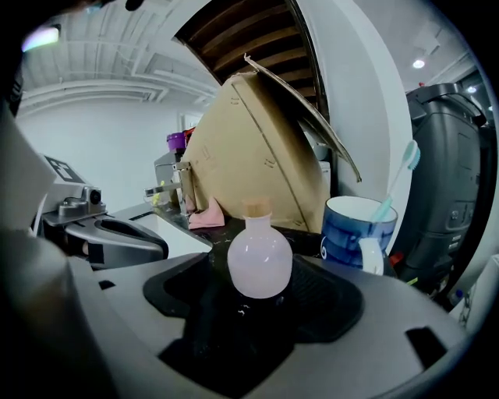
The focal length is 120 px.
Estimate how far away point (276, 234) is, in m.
0.12
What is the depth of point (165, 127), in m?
1.89
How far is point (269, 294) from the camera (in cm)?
10.6
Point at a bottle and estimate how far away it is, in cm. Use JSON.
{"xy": [260, 258], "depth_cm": 10.7}
